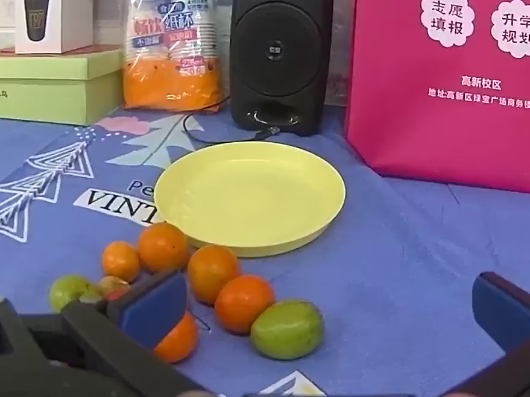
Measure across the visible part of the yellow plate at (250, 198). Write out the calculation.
Physical size ≈ 18.1 cm
Opposite edges: (154, 199), (344, 199)
Apparent size = 344 − 154 = 190 px
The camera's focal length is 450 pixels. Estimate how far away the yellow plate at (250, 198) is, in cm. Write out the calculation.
Distance from the camera = focal length × physical size ÷ apparent size = 450 × 18.1 ÷ 190 = 42.9 cm
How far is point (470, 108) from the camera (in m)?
0.492
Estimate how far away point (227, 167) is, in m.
0.486
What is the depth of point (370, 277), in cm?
35.4
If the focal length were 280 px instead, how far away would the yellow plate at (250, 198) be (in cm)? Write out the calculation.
Distance from the camera = focal length × physical size ÷ apparent size = 280 × 18.1 ÷ 190 = 26.7 cm
